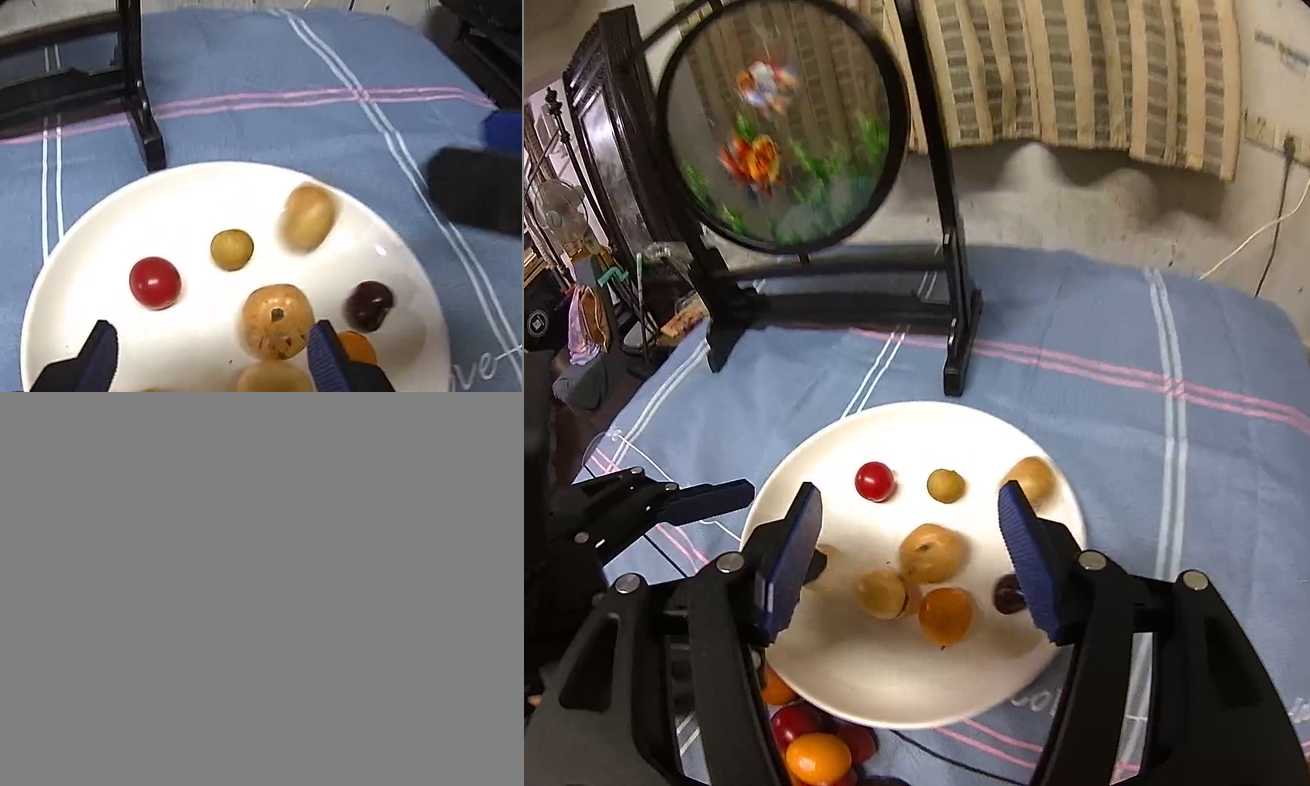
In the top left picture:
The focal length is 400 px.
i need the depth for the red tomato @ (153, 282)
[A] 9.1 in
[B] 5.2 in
[A]
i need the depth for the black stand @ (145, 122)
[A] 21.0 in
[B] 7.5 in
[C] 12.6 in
[C]
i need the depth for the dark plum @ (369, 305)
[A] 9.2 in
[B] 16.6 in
[A]
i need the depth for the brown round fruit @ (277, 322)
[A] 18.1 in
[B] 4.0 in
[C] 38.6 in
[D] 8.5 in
[D]
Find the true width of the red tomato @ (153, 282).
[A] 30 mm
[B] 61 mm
[A]
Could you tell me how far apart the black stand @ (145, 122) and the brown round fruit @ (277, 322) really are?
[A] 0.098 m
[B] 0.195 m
[B]
